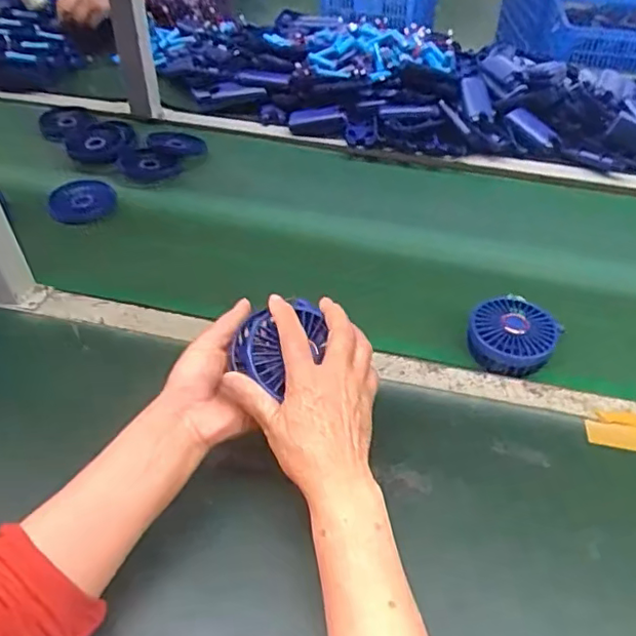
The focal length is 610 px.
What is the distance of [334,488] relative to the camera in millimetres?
429

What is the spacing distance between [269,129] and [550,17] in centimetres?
189.3

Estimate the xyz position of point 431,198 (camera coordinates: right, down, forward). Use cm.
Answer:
(16.0, -16.9, 86.5)

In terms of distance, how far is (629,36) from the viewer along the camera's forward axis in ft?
7.48

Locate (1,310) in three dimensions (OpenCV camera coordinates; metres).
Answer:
(-0.348, -0.008, 0.672)

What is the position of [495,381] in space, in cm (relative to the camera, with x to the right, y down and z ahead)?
(18.3, 6.5, 62.2)

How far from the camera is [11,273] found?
0.67 metres

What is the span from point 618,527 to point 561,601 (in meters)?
0.08

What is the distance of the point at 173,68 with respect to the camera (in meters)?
1.06

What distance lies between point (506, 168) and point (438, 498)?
0.57 metres

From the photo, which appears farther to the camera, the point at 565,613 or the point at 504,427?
the point at 504,427

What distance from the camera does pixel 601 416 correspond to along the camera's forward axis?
23.12 inches

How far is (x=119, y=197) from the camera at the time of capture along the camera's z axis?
83.9 centimetres

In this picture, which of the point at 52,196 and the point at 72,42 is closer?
the point at 52,196

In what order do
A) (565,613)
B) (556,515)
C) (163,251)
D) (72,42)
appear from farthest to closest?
(72,42) → (163,251) → (556,515) → (565,613)

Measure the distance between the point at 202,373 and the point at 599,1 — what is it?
257.5cm

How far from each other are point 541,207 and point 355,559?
614 mm

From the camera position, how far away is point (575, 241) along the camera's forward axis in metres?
0.78

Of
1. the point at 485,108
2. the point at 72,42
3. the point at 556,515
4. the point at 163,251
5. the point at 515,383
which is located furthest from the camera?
the point at 72,42

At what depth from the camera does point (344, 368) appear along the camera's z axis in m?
0.48

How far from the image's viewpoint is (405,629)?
15.14 inches

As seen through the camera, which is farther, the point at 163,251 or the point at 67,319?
the point at 163,251

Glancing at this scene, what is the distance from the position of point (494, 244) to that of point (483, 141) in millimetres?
231
